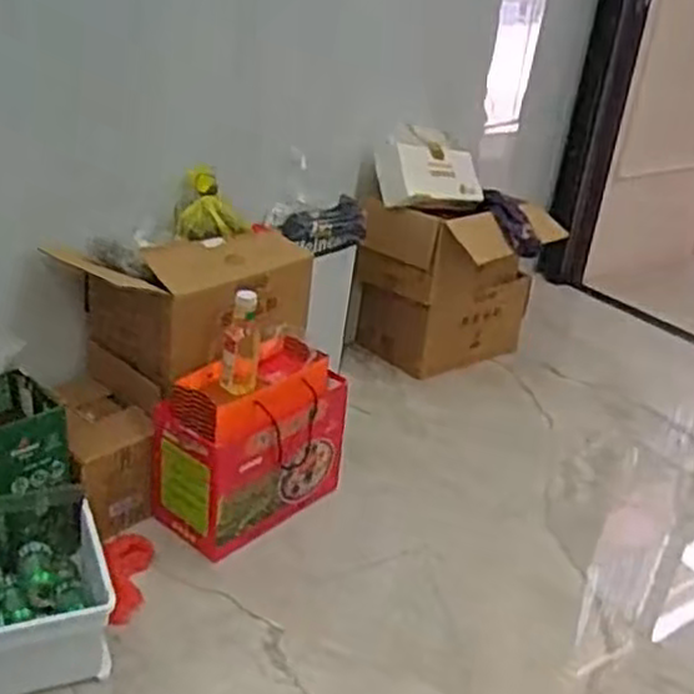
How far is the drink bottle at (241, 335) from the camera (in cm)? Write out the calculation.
Endpoints: (245, 289), (236, 395)
Real span ≈ 20.7 cm
Span in pixels = √((245 - 236)² + (395 - 289)²) = 106 px
Focal length ≈ 830 px
Depth = focal length × real span / span in pixels = 830 × 20.7 / 106 = 162.1 cm
